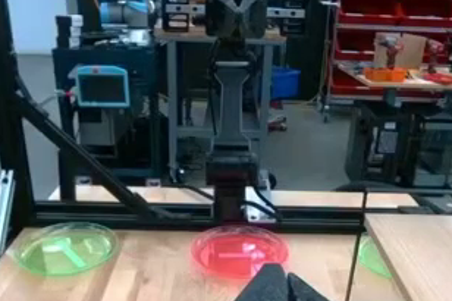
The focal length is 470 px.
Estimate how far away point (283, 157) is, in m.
3.362
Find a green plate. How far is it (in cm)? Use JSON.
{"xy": [65, 248], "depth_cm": 74.0}
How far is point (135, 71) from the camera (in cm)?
257.8
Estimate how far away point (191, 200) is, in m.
0.906
